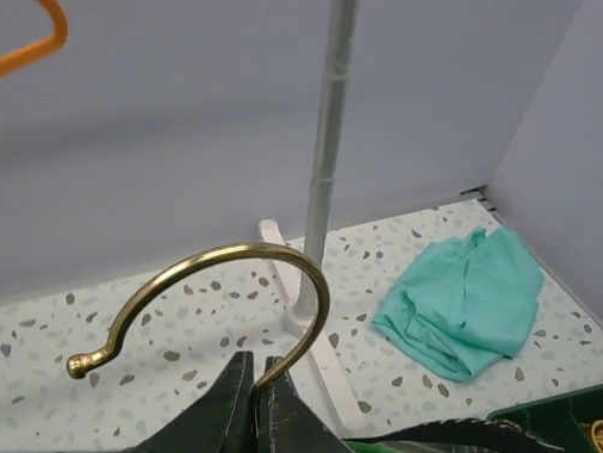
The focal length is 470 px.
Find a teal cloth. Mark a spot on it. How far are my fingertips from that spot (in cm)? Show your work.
Where the fingertips would meet: pixel (260, 364), depth ≈ 14.8 cm
Teal cloth: pixel (460, 310), depth ≈ 66.3 cm
Ahead = object depth - fingertip depth = 66.3 - 14.8 = 51.5 cm
Right of the fingertips ≈ 25.7 cm
Down from the fingertips ≈ 0.8 cm
Total distance = √(ahead² + right² + down²) = √(51.5² + 25.7² + 0.8²) = 57.6 cm
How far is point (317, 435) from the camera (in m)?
0.083
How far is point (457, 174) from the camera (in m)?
0.856
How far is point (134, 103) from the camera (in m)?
0.530
